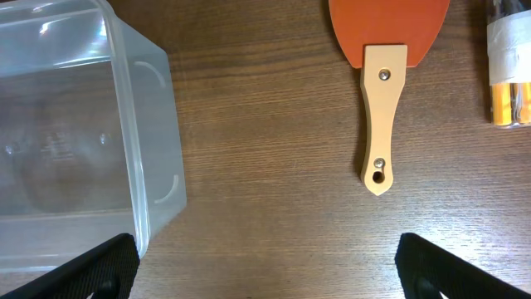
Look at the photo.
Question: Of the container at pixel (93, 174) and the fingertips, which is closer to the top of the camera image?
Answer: The container at pixel (93, 174)

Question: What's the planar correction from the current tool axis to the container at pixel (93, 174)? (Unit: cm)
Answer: Left 18.8 centimetres, down 7.7 centimetres

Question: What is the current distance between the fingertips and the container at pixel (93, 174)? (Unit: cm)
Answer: Around 27.4 centimetres

